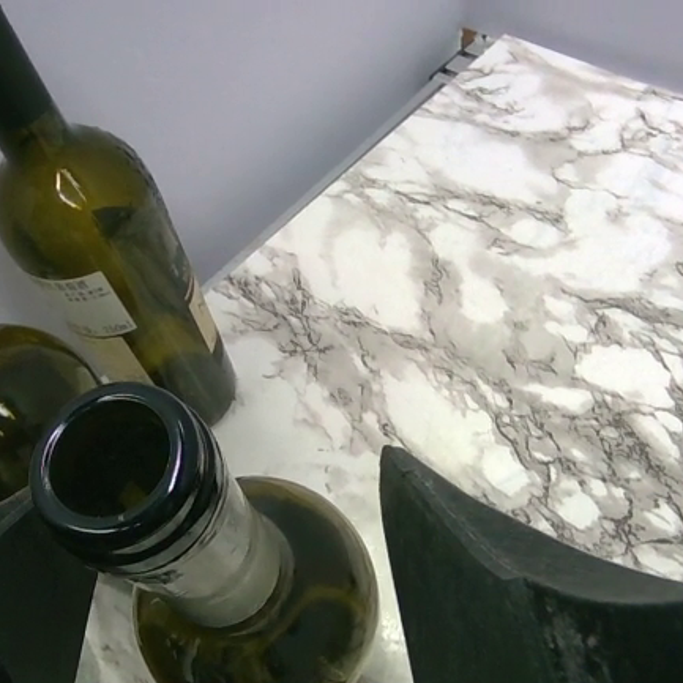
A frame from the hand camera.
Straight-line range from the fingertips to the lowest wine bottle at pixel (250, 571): 3.2 cm.
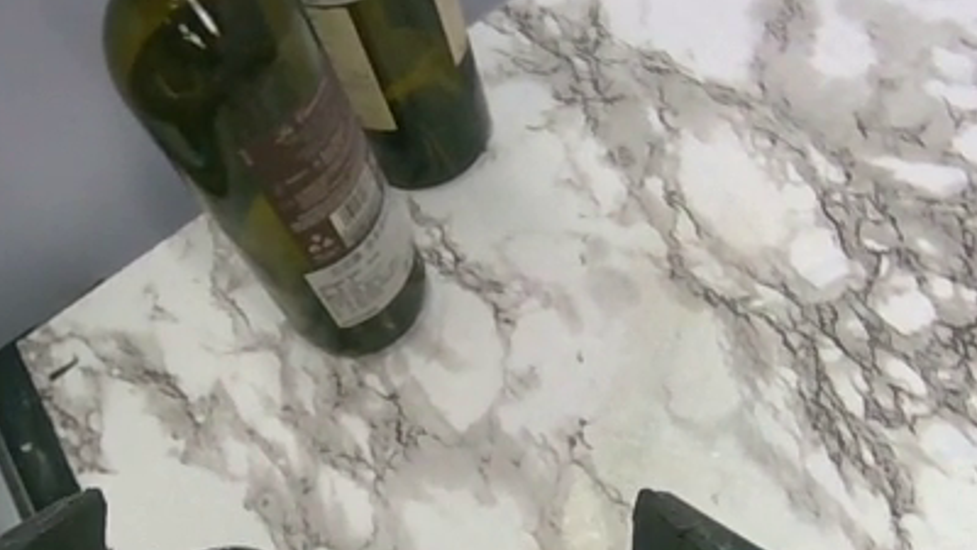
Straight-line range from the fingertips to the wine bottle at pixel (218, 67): 22.0 cm.
